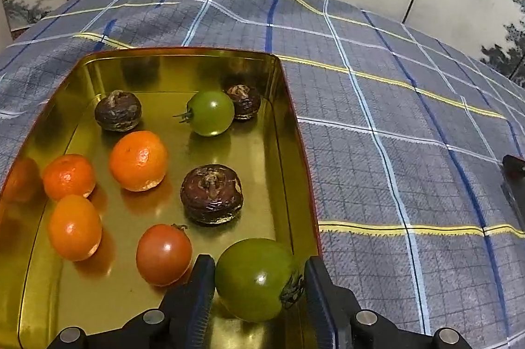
Q1. can you tell me if the gold tin tray at pixel (31, 294) is down or up from the dark fruit at pixel (211, 196) in the picture?
A1. Down.

Q2. Compared with the dark fruit at pixel (211, 196), is the gold tin tray at pixel (31, 294) further right or left in the photo?
A2. Left.

Q3. one word, left or right: which side of the green fruit at pixel (258, 277) is the gold tin tray at pixel (31, 294) on in the picture?
A3. Left.

Q4. To get the green fruit at pixel (258, 277) to the dark fruit at pixel (211, 196), which way does it have to go in the frame: down or up?
A4. Up.

Q5. Taking the dark fruit at pixel (211, 196) as the reference, is the green fruit at pixel (258, 277) closer or farther from the camera's point of view?
A5. Closer.

Q6. Hey, can you tell me if the dark fruit at pixel (211, 196) is narrower than 5.6 centimeters?
A6. Yep.

